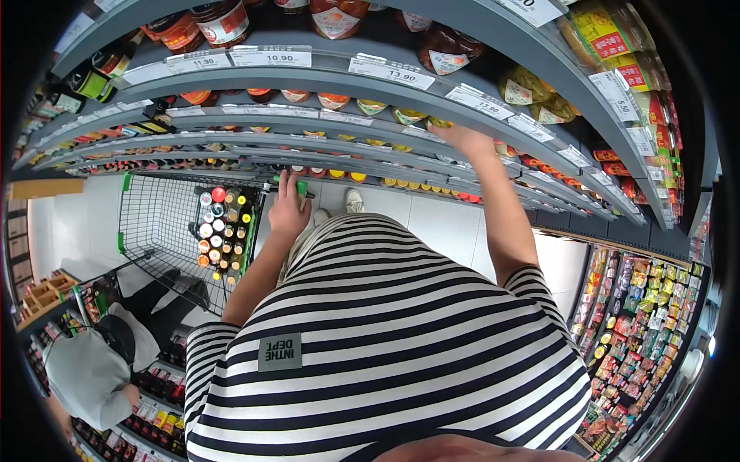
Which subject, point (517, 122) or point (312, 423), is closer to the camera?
point (312, 423)

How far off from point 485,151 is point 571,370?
0.340 m

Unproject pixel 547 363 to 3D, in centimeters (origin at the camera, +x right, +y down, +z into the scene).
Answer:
(17.9, 12.7, 15.6)

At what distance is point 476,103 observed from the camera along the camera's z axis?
10.24 inches

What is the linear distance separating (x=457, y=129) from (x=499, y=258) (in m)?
0.245

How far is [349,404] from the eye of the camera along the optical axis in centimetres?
15.0

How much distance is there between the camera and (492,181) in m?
0.341

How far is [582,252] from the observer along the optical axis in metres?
1.957

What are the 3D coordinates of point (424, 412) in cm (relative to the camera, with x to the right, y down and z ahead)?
(4.6, 13.7, 14.1)

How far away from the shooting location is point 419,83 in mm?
246

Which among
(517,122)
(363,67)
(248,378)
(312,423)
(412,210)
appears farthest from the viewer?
(412,210)

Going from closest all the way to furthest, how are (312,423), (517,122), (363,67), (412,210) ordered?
(312,423), (363,67), (517,122), (412,210)

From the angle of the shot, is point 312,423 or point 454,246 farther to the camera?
point 454,246

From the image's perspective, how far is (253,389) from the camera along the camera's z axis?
0.158 m

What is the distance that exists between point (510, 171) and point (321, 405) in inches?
26.29

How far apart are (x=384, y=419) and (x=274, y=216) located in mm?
478

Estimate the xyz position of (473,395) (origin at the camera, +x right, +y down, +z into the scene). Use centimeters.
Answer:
(8.9, 13.2, 14.7)

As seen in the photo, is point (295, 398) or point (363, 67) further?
point (363, 67)

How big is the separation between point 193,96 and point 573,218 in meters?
1.676

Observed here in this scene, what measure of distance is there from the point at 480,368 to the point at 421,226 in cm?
146.4

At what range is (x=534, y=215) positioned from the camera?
1317 millimetres

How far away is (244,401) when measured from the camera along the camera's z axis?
149 mm

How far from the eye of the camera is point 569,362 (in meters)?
0.153
